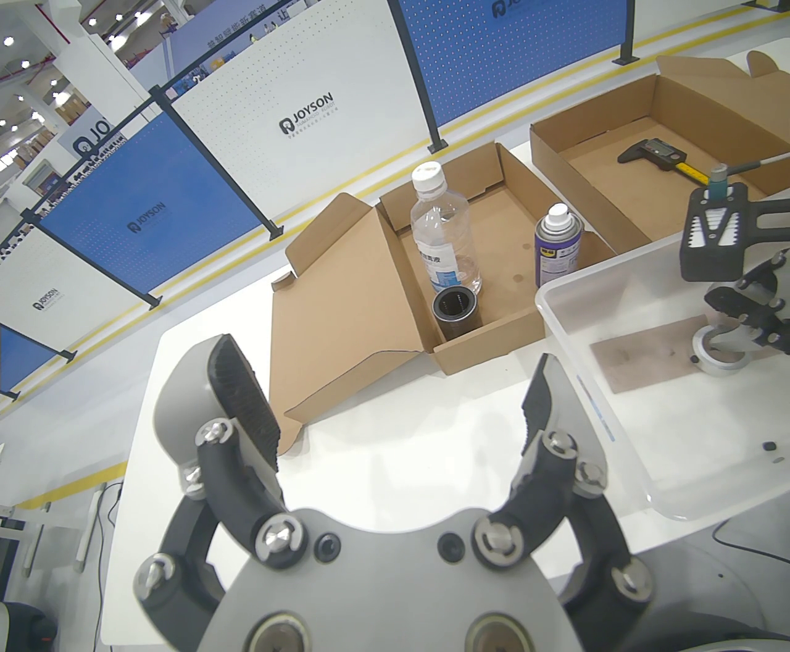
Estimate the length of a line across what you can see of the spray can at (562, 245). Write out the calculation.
True size ≈ 4.3 cm
Edges: (534, 245), (579, 245)
Apparent size = 579 − 534 = 45 px
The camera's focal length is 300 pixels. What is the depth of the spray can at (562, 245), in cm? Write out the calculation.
Distance = focal length × true size ÷ apparent size = 300 × 4.3 ÷ 45 = 28.7 cm
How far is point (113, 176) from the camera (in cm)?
197.6
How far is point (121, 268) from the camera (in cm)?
257.4
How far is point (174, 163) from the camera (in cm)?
200.7
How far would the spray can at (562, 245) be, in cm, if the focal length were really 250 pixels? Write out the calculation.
Distance = focal length × true size ÷ apparent size = 250 × 4.3 ÷ 45 = 23.9 cm
